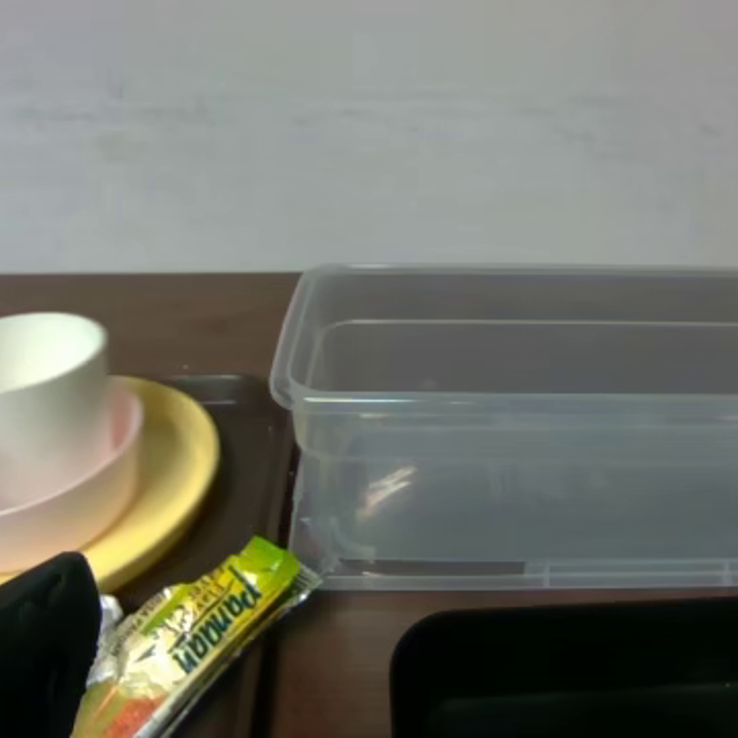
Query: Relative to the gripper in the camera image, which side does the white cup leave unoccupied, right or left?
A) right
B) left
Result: A
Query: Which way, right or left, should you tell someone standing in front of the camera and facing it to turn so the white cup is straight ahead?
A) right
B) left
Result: A
